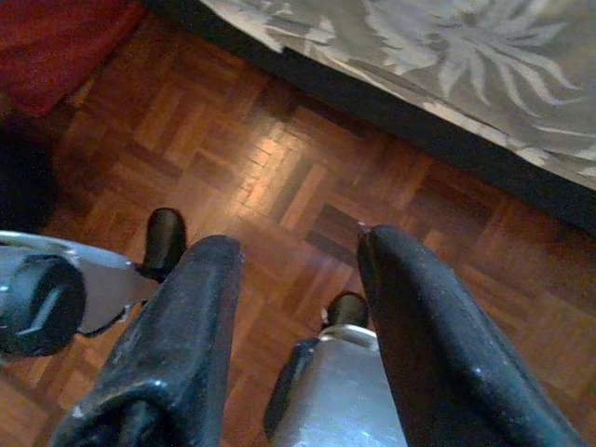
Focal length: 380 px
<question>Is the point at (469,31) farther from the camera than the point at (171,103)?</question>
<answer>no</answer>
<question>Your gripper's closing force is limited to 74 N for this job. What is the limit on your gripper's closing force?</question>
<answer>74 N</answer>
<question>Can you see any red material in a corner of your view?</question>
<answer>Yes, there is red material in the top left corner.</answer>
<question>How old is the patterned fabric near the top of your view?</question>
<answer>I can't tell the fabric's age from the photo.</answer>
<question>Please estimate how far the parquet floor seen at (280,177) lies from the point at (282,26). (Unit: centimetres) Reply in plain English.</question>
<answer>A string stretched from the parquet floor seen at (280,177) to the point at (282,26) would measure 27.7 centimeters.</answer>
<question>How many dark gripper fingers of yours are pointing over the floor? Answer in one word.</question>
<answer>Two</answer>
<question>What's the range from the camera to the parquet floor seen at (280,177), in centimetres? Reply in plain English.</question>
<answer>The camera is separated from the parquet floor seen at (280,177) by 67.6 centimeters.</answer>
